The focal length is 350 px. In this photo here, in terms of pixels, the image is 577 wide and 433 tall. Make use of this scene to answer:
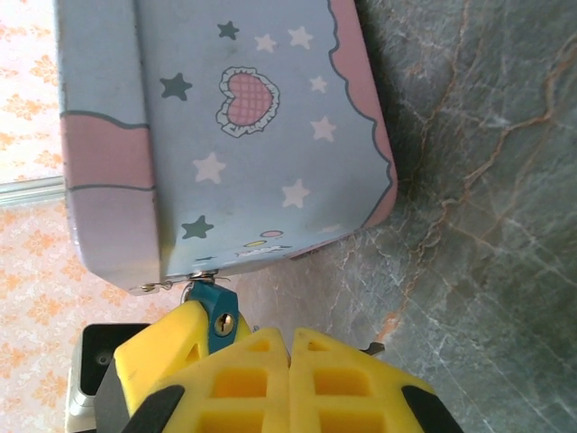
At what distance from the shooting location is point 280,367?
0.071 m

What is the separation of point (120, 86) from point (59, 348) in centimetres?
73.4

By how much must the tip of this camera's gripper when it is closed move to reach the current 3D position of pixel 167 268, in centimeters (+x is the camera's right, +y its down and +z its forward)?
(-3.5, -2.0, 0.4)

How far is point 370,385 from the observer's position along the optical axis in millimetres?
67

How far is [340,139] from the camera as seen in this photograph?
0.091 metres

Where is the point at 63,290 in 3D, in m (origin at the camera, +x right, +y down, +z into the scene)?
(-0.447, 0.151, 0.682)

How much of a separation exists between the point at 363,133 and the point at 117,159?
0.196ft

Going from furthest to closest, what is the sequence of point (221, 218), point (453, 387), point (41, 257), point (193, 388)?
1. point (41, 257)
2. point (453, 387)
3. point (221, 218)
4. point (193, 388)

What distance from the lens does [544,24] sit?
0.065 meters

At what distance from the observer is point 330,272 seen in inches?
6.55

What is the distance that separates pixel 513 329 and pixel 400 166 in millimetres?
53

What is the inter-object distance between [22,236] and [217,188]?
2.703ft

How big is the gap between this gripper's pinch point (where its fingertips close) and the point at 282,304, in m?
0.152

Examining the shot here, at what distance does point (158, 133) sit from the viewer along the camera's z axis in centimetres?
7.8

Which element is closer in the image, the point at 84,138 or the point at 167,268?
the point at 84,138

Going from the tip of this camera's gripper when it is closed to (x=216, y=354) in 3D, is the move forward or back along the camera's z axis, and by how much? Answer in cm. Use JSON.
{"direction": "back", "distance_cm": 1.8}

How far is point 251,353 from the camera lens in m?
0.076

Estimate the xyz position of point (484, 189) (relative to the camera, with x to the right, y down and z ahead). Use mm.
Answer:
(46, -6, 84)

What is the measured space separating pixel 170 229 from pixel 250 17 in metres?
0.059

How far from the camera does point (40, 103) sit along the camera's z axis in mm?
594

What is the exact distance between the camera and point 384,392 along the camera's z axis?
6.2 centimetres

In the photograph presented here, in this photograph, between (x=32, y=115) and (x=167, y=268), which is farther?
(x=32, y=115)

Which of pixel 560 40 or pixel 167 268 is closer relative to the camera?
pixel 560 40

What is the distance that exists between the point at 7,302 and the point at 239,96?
788mm

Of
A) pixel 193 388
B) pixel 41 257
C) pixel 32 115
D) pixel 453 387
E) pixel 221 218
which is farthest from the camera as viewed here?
pixel 41 257

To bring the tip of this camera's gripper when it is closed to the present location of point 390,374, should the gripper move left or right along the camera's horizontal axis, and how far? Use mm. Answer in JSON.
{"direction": "right", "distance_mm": 19}

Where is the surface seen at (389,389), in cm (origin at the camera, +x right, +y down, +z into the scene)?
(1.7, 3.1, 6.2)
